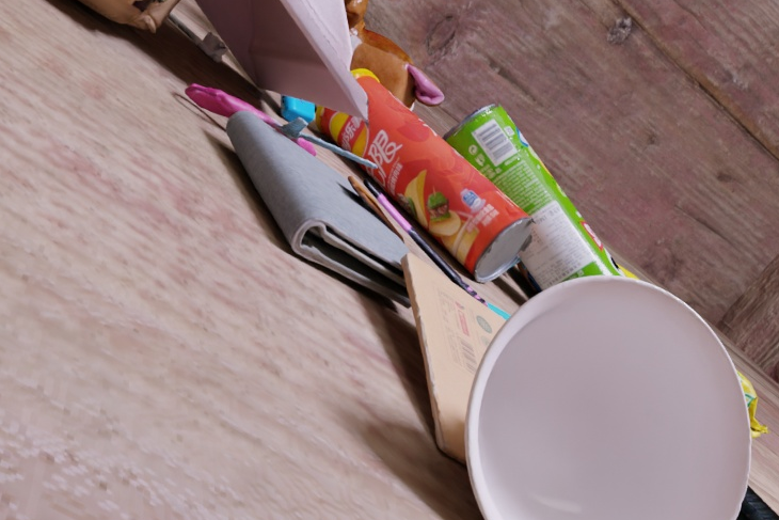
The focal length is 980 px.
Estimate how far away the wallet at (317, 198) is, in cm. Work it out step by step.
Endpoints: (235, 113), (405, 306)
True span ≈ 14.9 cm
Span in pixels = sqrt((405 - 235)^2 + (306 - 113)^2) = 257 px
Depth = focal length * true span / span in pixels = 980 * 14.9 / 257 = 56.8 cm
